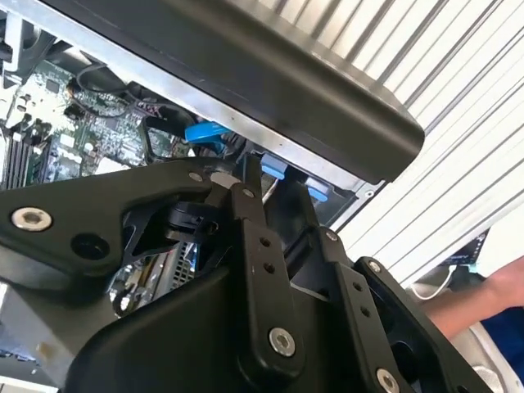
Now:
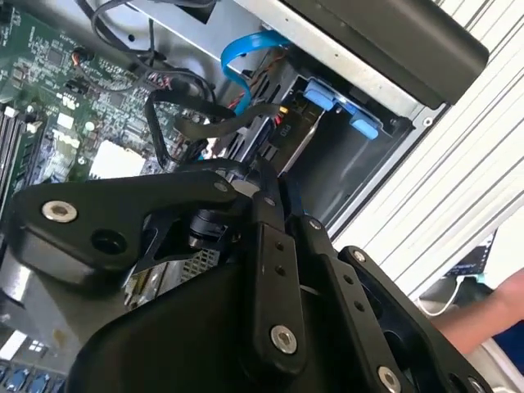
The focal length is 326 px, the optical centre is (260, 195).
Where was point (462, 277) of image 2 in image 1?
[454, 266]
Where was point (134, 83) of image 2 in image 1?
[126, 109]
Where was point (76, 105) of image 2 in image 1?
[75, 127]
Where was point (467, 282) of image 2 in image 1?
[460, 269]
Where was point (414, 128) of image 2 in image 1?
[358, 198]
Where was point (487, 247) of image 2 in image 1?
[480, 241]
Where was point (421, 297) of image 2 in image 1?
[415, 282]
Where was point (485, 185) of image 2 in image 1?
[469, 196]
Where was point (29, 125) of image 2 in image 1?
[35, 148]
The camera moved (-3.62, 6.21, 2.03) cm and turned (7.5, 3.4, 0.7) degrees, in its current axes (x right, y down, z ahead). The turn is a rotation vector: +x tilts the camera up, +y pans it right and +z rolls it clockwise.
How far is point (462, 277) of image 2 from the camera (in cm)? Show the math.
Same point in image 1: (454, 266)
Lens distortion: small
Corrected for the turn = (454, 266) rotated by (-7.5, -3.4, -0.7) degrees = (436, 307)
Disparity in y = 307 - 277 = 30 px
Pixels from centre = 307 - 195 = 112 px
Depth = (focal length * move down - pixels from centre * move ahead) / disparity = (326 * 6.21 - 112 * 2.03) / 30 = (2024.46 - 227.36) / 30 = 1797.1 / 30 = 59.9 cm
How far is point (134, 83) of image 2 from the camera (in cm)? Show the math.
Same point in image 1: (126, 109)
Lens distortion: small
Corrected for the turn = (126, 109) rotated by (-7.5, -3.4, -0.7) degrees = (106, 153)
Disparity in y = 153 - 83 = 70 px
Pixels from centre = 153 - 195 = -42 px
Depth = (focal length * move down - pixels from centre * move ahead) / disparity = (326 * 6.21 - (-42) * 2.03) / 70 = (2024.46 - (-85.26)) / 70 = 2109.72 / 70 = 30.1 cm
